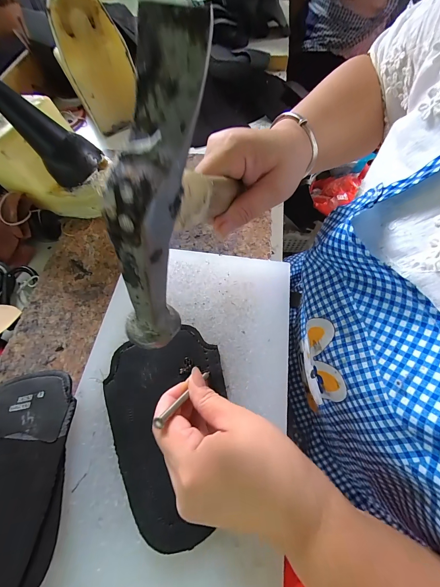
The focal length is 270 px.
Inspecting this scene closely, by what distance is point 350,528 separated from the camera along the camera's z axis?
151 millimetres

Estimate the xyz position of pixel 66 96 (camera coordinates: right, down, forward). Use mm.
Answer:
(-370, -478, 609)

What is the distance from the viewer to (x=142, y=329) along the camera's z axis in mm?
146

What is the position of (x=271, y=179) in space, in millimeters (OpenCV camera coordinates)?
(37, -83, 186)

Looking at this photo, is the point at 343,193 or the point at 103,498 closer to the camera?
the point at 103,498

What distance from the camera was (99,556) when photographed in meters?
0.205

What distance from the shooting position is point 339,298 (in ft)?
0.661

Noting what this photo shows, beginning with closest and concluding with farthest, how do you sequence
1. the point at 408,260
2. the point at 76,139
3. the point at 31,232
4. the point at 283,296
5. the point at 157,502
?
the point at 408,260 < the point at 157,502 < the point at 283,296 < the point at 76,139 < the point at 31,232

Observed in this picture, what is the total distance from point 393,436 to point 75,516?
23.3 cm

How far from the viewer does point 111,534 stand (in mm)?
210

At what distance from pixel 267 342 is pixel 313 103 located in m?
0.233

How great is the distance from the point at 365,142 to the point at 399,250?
6.70 inches

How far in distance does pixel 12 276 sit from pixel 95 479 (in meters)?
0.292

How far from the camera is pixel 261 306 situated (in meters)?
0.287

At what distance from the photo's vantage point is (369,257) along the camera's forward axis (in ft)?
0.536

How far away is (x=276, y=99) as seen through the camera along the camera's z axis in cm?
59.1

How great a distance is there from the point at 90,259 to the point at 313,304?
0.291 metres

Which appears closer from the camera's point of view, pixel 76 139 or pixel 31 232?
pixel 76 139

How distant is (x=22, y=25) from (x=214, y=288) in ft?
2.326

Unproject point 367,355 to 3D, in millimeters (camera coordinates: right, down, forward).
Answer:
(95, 39, 176)

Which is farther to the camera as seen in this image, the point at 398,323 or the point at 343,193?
the point at 343,193

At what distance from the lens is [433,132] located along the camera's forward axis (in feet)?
0.544

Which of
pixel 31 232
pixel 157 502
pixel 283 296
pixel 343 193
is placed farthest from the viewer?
pixel 343 193
